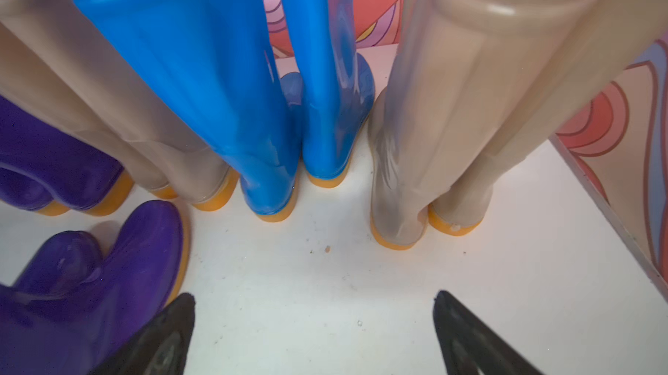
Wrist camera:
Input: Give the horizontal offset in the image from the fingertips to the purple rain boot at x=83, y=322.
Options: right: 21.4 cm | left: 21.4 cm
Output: left: 21.4 cm
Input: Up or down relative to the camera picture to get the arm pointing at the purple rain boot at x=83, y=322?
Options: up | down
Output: down
